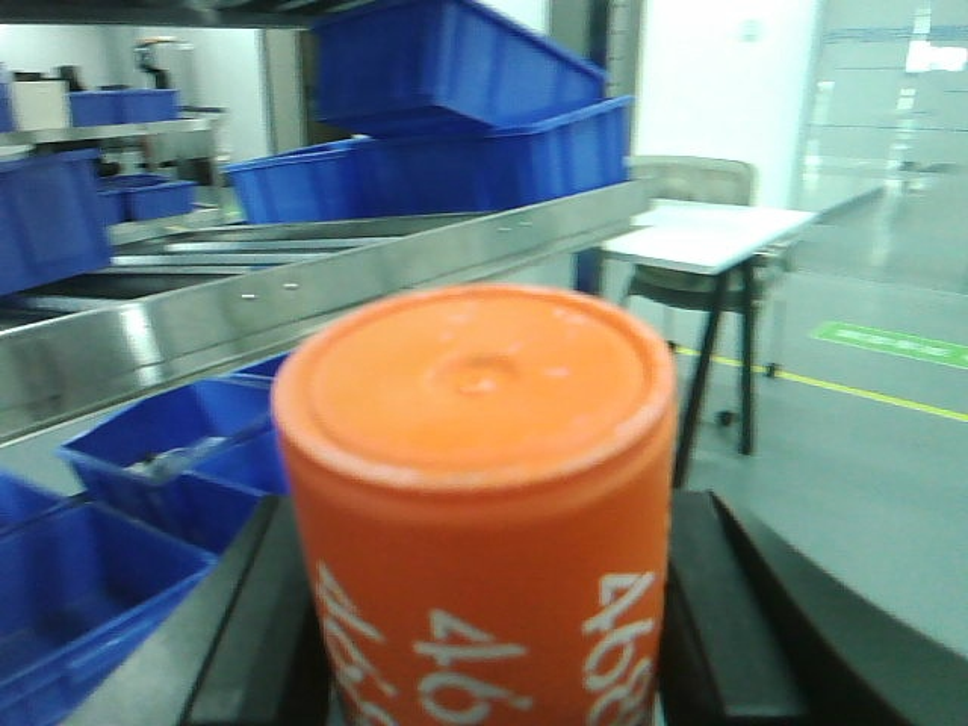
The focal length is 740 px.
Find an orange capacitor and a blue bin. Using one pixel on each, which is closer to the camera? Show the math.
Orange capacitor: at (478, 431), depth ≈ 7.5 cm
Blue bin: at (93, 578), depth ≈ 160.3 cm
Compare the depths: 7.5 < 160.3
Answer: orange capacitor
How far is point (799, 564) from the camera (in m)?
0.088
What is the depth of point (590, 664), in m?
0.080
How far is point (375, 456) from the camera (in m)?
0.072
